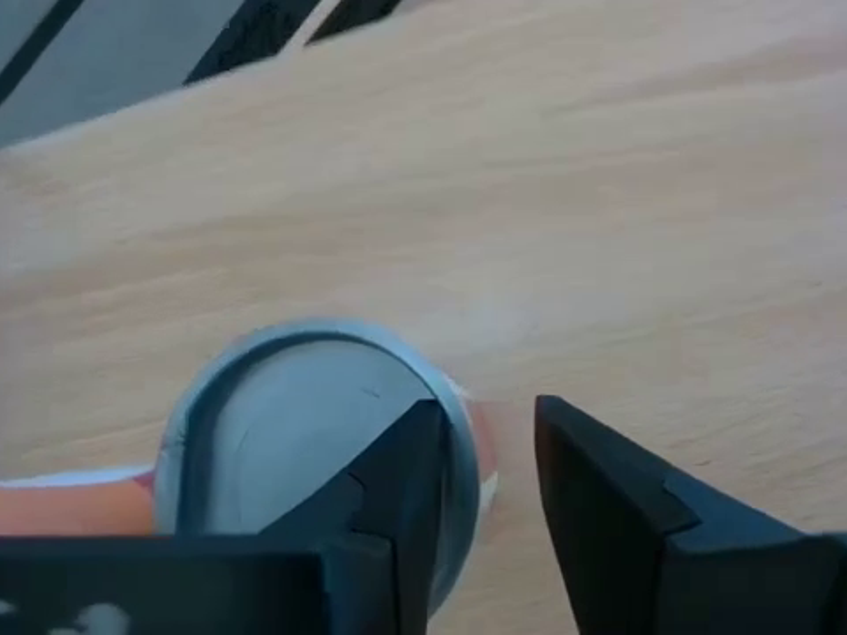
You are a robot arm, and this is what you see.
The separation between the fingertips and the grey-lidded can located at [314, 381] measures 3.4 cm.
